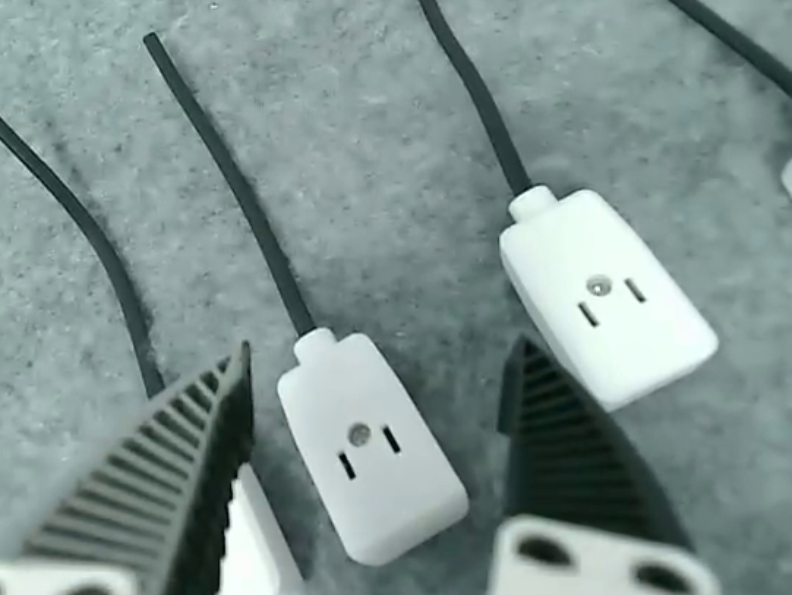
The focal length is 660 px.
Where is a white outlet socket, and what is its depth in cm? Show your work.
Location: (371, 447)
Edges: (299, 340), (419, 543)
Size in pixels = √((419 - 299)² + (543 - 340)²) = 236 px
Physical size ≈ 5.8 cm
Depth = focal length × physical size / size in pixels = 660 × 5.8 / 236 = 16.2 cm
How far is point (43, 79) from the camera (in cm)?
26.3
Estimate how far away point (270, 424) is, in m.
0.185
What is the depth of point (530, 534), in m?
0.076
